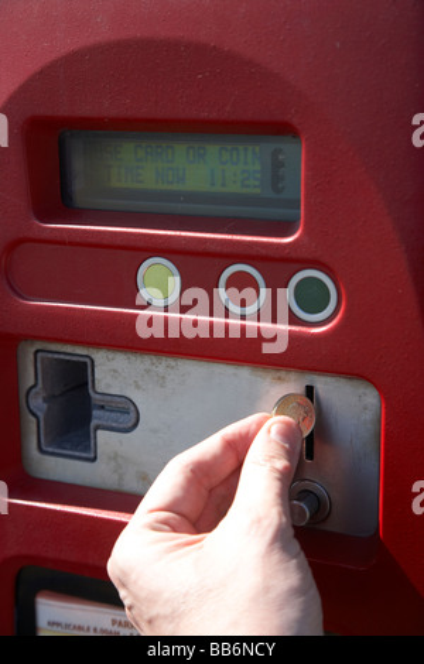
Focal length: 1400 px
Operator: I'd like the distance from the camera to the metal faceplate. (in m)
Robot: roughly 0.747 meters
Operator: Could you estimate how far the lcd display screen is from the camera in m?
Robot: roughly 0.725 meters
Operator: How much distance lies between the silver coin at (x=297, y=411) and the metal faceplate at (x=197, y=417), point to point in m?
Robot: roughly 0.062 meters
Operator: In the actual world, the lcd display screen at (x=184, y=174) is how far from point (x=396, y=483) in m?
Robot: roughly 0.192 meters
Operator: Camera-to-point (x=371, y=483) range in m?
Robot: roughly 0.711 meters
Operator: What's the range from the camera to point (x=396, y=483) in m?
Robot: roughly 0.692 meters
